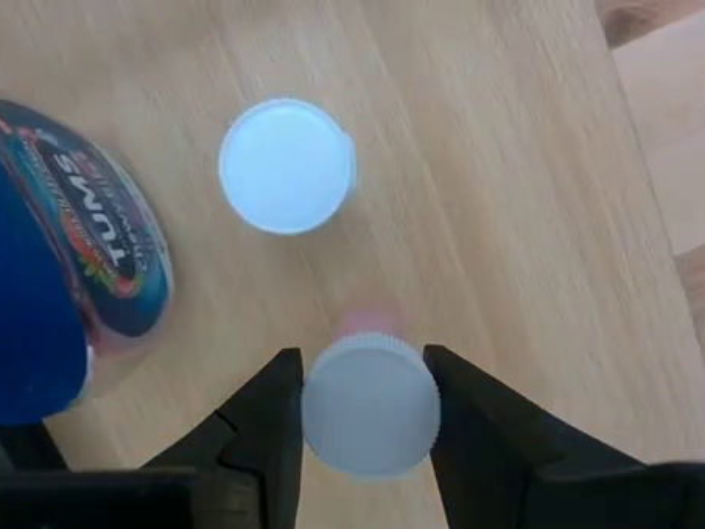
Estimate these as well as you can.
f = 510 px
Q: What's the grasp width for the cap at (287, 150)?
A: Approximately 1 inch.
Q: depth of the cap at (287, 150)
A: Approximately 4 inches.
